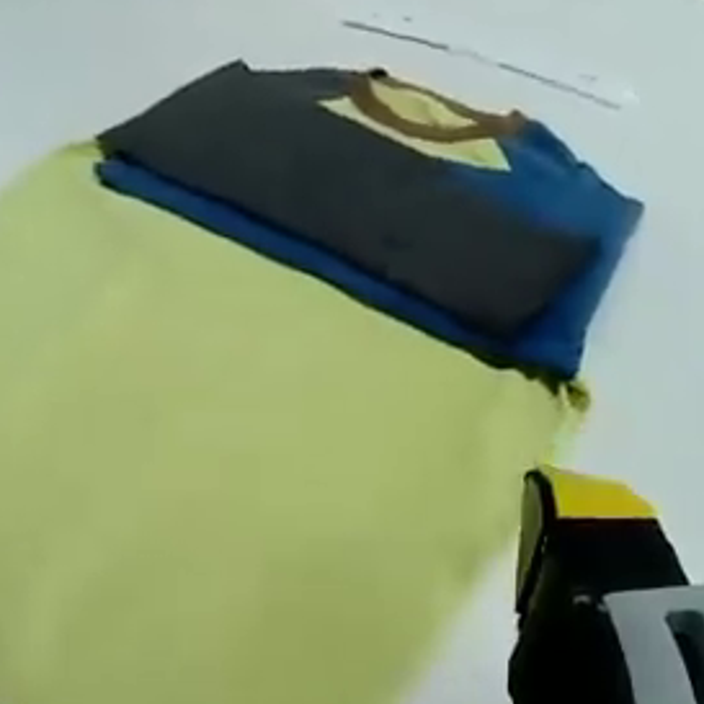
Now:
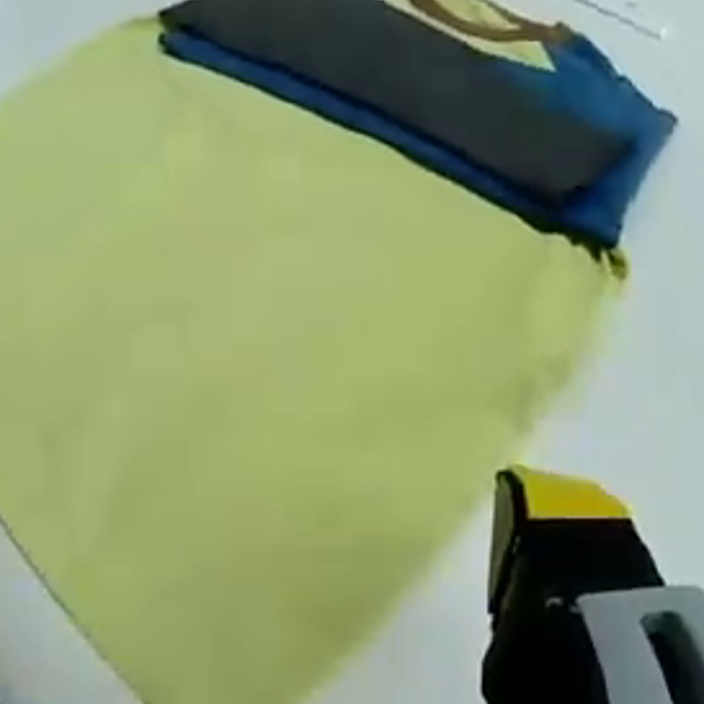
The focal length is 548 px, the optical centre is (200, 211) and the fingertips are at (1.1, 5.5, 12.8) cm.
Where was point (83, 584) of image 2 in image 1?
out of view
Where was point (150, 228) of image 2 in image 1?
[84, 386]
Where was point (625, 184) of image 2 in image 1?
[586, 298]
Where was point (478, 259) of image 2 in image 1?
[422, 410]
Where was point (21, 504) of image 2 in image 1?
out of view
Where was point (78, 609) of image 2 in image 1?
out of view
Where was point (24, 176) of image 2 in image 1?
out of view
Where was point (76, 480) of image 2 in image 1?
[26, 630]
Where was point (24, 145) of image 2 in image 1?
out of view
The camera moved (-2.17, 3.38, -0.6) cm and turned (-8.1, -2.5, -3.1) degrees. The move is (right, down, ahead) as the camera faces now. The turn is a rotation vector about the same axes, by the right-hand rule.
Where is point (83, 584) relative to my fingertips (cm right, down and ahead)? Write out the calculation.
Same point in image 1: out of view, so can't triangulate
Estimated depth ≈ 14.1 cm
Right of the camera ≈ -3.7 cm
Down from the camera ≈ 11.8 cm
From the fingertips = (right, down, depth) - fingertips = (-3.7, 11.8, 14.1) - (1.1, 5.5, 12.8) = (-4.8, 6.3, 1.3) cm
Between the fingers? no
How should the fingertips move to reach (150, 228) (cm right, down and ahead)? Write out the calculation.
Same point in image 1: (84, 386)
Lens distortion: too large to triangulate
Estimated depth ≈ 24.2 cm
Right of the camera = (x - centre x) · depth / focal length = (150 - 200) · 24.2 / 548 = -2.2 cm
Down from the camera = (y - centre y) · depth / focal length = (228 - 211) · 24.2 / 548 = 0.8 cm
From the fingertips = (right, down, depth) - fingertips = (-2.2, 0.8, 24.2) - (1.1, 5.5, 12.8) = (-3.3, -4.7, 11.4) cm
Between the fingers? no
